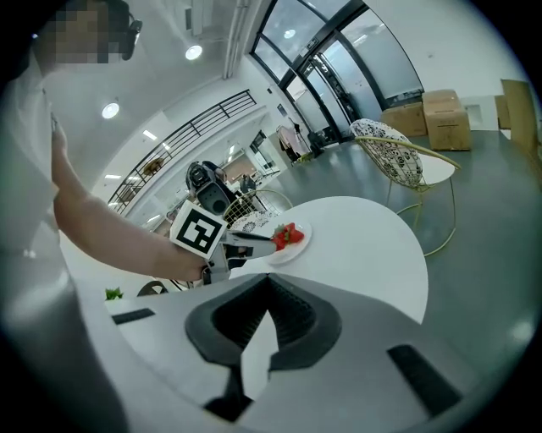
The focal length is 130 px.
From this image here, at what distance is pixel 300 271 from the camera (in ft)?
0.776

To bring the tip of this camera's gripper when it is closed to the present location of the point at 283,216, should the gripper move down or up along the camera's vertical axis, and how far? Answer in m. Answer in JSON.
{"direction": "up", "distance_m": 0.044}

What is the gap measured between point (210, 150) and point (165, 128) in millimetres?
1889

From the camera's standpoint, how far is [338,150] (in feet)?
9.938

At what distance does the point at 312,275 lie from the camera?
0.215 meters

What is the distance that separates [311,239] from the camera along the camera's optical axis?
0.289 metres

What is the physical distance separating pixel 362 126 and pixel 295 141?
412.0 cm

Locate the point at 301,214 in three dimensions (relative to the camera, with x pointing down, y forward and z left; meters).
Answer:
(0.002, 0.404, -0.099)

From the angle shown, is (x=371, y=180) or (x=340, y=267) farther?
(x=371, y=180)

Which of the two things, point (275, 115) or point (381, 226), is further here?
point (275, 115)

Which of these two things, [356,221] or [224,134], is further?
[224,134]

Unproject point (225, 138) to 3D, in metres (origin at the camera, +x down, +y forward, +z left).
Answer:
(-2.724, 4.102, 1.606)

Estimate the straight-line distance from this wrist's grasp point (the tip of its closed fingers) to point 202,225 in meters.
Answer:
0.120

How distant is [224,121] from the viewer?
380.3 centimetres

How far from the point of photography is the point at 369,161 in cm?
181.2

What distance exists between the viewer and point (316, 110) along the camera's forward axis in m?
3.055

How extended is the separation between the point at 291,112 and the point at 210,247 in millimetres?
4756

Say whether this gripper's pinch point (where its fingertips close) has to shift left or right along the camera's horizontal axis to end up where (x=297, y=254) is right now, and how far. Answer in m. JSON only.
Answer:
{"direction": "right", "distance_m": 0.067}

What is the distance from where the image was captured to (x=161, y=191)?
3670mm

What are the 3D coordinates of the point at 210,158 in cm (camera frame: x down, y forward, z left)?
(-205.7, 431.3, 222.7)

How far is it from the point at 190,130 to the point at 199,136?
456mm

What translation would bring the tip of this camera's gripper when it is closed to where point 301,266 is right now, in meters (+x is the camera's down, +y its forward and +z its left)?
(0.055, 0.138, -0.071)

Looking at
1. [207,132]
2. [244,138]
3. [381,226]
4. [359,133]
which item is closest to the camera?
[381,226]

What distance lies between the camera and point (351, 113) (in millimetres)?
2388

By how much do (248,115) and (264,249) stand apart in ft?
17.585

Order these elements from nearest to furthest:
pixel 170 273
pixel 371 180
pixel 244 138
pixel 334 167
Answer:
pixel 170 273 → pixel 371 180 → pixel 334 167 → pixel 244 138

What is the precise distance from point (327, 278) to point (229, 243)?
18.0cm
